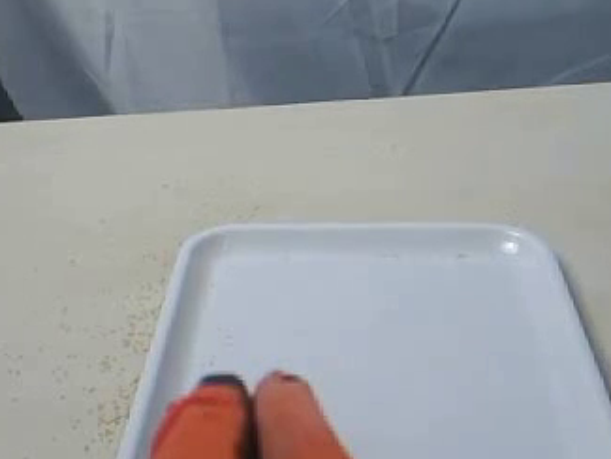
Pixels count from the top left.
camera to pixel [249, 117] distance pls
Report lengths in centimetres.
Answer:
around 69.5 centimetres
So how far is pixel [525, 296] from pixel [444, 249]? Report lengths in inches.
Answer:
around 2.2 inches
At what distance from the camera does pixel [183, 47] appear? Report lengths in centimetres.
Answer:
around 85.1 centimetres
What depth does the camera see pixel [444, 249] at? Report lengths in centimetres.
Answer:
around 51.8 centimetres
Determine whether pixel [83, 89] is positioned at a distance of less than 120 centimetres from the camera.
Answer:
yes
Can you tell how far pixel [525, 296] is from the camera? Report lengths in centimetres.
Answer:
around 47.9 centimetres
